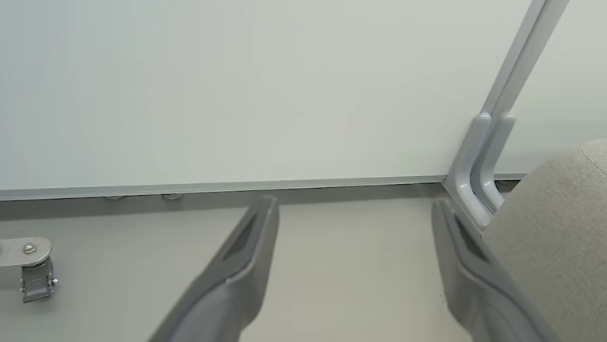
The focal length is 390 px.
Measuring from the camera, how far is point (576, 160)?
46.9 centimetres

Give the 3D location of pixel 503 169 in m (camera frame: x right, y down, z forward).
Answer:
(0.468, -0.006, 0.850)

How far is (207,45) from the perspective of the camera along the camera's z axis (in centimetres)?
53.0

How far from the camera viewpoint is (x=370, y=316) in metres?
0.595

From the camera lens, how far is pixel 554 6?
62.2 centimetres

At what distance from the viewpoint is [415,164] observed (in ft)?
2.511

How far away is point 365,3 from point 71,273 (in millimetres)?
583

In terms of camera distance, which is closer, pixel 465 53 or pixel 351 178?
pixel 465 53

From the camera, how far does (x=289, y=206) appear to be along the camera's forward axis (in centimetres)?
76.7

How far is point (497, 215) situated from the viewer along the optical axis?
0.579m

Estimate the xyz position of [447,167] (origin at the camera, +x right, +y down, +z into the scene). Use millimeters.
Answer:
(311, -10, 795)

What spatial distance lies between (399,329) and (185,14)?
0.543 m

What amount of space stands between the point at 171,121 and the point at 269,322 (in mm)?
330

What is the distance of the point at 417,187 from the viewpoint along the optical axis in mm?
883

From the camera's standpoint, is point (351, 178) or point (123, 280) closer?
point (123, 280)

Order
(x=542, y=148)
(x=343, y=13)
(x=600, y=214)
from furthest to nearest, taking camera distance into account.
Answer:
(x=542, y=148), (x=343, y=13), (x=600, y=214)

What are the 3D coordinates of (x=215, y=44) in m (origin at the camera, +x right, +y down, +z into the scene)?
(-0.115, -0.170, 0.532)

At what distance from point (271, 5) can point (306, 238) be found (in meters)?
0.395

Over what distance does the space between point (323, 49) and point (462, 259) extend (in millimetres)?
531

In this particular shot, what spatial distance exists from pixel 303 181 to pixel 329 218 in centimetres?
10.0

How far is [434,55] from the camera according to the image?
2.038ft

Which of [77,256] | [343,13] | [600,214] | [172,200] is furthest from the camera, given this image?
[172,200]

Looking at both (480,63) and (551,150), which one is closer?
(480,63)
